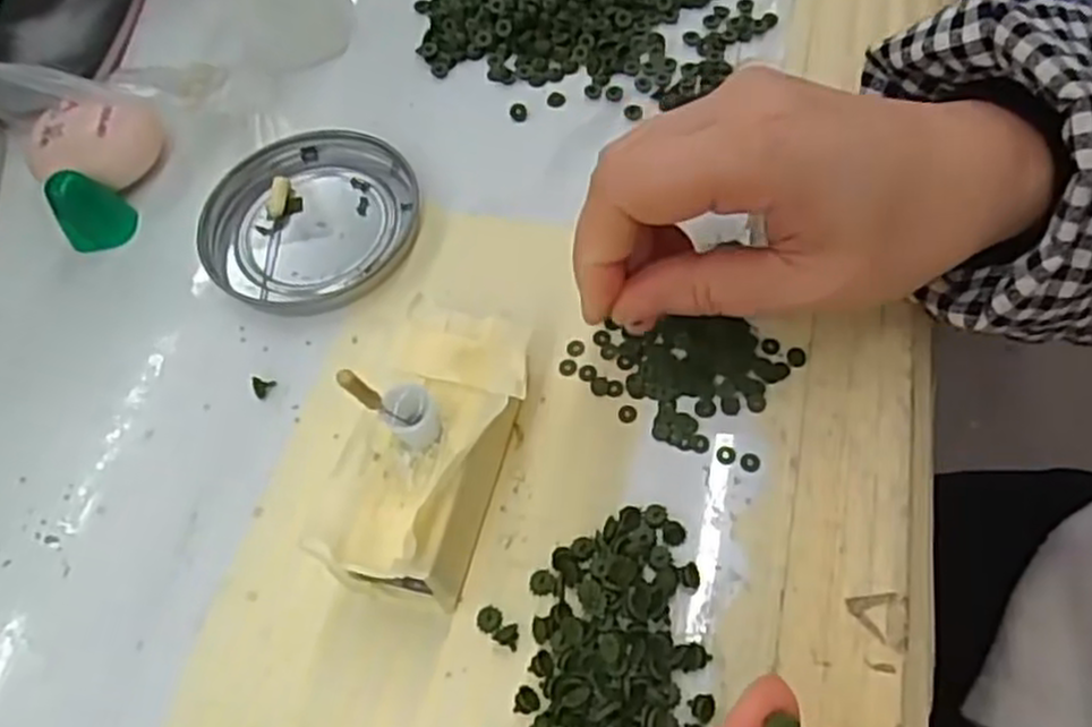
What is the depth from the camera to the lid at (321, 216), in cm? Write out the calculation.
Opposite edges: (197, 225), (420, 225)
Actual span across the line of sight ≈ 8.3 cm
Apparent span = 420 − 197 = 223 px
Focal length ≈ 870 px
Distance = focal length × actual span ÷ apparent span = 870 × 8.3 ÷ 223 = 32.4 cm
